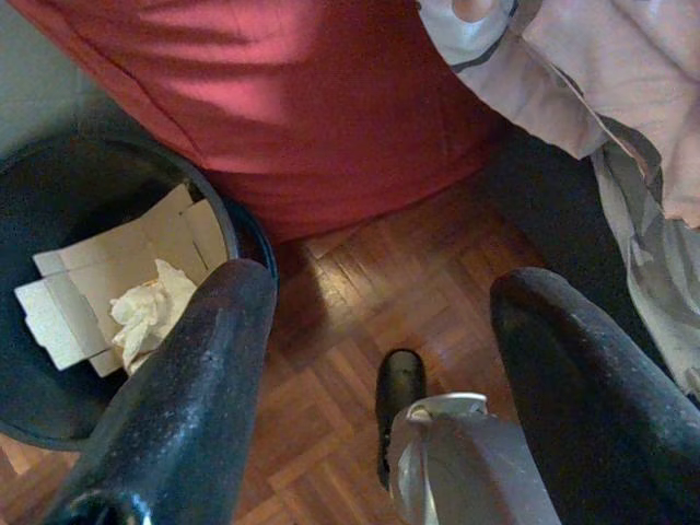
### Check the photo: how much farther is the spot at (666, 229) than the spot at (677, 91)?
Approx. 0.109 meters.

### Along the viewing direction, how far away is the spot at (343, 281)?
Approx. 0.663 meters.

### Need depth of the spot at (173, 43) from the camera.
Approx. 0.248 meters.

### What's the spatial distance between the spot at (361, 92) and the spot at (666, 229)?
Approx. 0.279 meters.

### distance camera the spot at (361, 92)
Approx. 0.357 meters.

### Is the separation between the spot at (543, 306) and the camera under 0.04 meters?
No.

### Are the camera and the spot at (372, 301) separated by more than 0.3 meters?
Yes.

